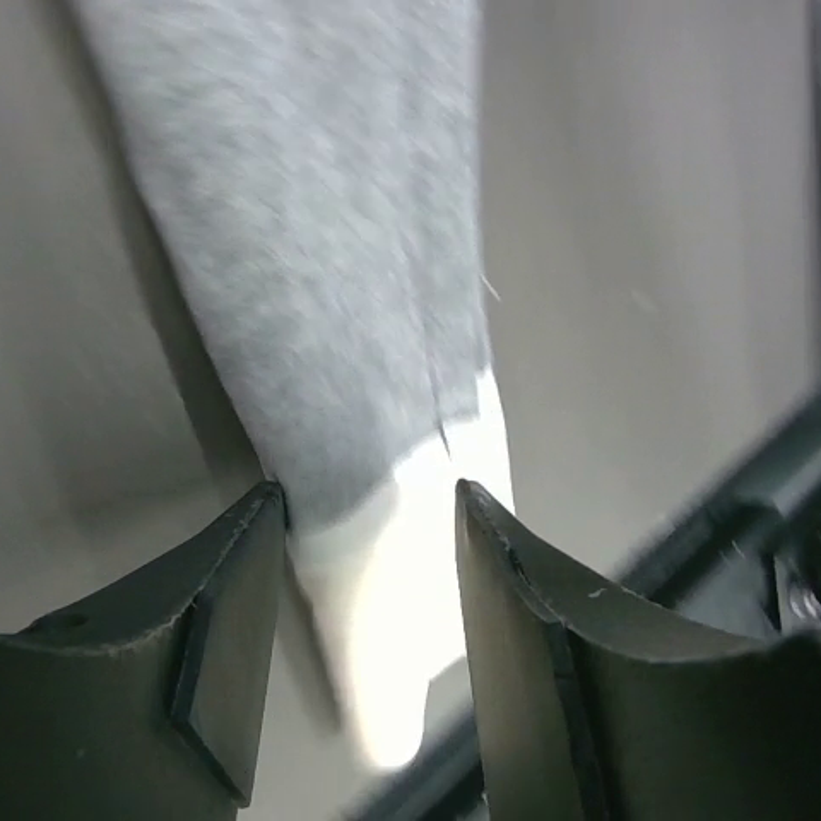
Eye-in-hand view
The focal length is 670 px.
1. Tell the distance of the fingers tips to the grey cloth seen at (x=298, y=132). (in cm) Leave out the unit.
8.4
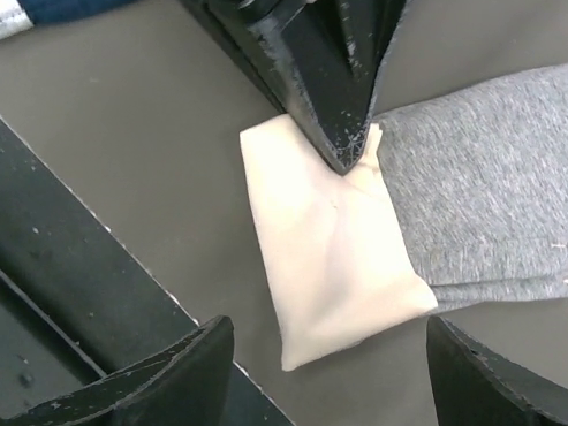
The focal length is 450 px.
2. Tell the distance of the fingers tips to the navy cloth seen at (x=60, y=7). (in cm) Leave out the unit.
14.4
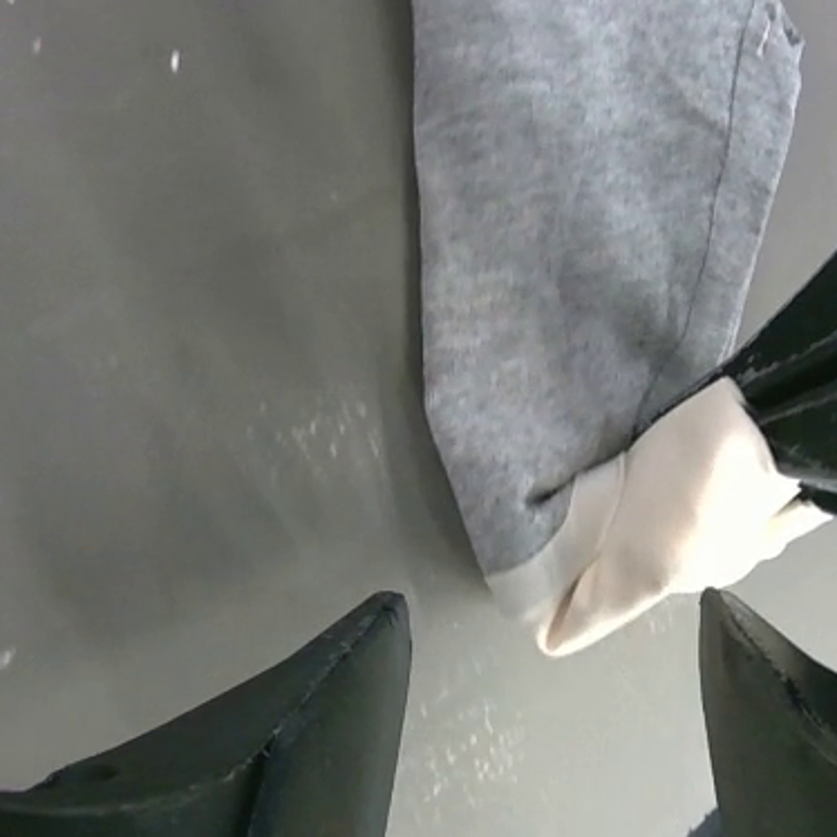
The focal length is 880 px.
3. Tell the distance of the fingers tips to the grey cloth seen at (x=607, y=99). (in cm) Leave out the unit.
9.6
